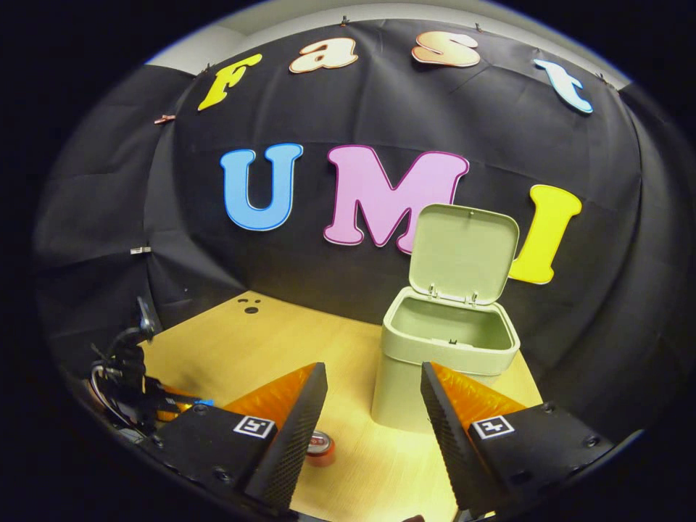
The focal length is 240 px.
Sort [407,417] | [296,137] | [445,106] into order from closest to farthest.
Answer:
[407,417] → [445,106] → [296,137]

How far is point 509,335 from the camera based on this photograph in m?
0.261

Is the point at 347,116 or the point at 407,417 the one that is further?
the point at 347,116

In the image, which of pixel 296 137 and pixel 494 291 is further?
pixel 296 137

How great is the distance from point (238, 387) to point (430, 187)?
0.694 m

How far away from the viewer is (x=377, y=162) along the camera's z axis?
0.520 m

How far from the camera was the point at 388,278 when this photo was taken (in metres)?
0.636

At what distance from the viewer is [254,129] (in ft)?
1.811

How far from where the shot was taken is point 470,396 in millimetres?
85

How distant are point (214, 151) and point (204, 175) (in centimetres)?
11.0

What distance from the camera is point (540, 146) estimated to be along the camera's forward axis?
347 mm

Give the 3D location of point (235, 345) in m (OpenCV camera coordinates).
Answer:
(-0.333, 0.268, 0.571)

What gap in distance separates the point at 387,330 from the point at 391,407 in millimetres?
164

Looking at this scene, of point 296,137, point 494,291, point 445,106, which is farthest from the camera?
point 296,137

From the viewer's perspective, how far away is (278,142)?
57.9cm

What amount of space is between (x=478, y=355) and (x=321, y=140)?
636mm

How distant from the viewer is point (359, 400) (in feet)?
1.359

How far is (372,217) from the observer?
1.910 ft

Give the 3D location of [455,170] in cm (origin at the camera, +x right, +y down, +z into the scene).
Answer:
(24.3, -24.4, 46.0)

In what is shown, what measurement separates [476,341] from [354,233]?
0.429m

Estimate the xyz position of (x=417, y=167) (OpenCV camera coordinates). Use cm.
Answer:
(15.9, -25.5, 49.0)

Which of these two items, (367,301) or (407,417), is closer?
(407,417)

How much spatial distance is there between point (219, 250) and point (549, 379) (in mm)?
1397
